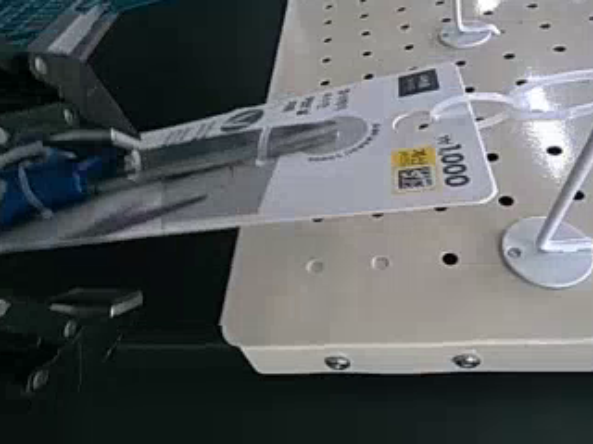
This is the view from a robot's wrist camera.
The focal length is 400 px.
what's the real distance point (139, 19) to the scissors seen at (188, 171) About 41.8 cm
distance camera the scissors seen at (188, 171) About 12.2 cm
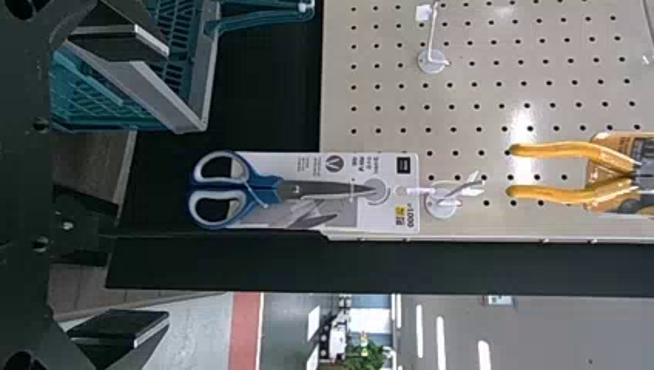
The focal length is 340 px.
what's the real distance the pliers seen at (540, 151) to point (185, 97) About 34.8 cm
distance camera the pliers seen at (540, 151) About 28.3 cm
